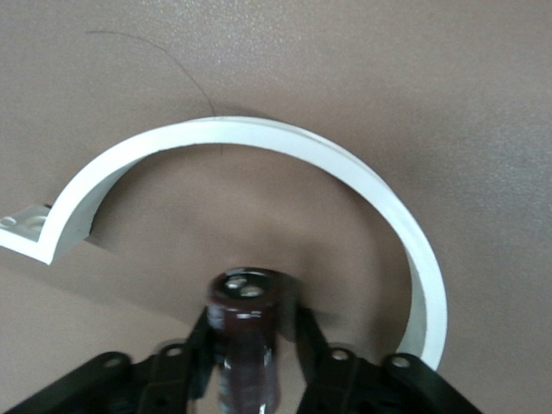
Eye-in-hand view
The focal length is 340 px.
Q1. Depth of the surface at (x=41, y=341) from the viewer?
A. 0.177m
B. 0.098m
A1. A

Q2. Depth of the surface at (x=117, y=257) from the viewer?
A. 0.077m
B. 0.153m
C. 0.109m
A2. B

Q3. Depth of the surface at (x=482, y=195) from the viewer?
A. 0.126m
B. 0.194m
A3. A

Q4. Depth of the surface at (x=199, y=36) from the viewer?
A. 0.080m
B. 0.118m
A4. B

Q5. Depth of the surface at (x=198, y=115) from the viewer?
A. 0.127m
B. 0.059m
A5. A

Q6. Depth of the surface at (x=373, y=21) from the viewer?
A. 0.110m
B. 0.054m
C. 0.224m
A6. A

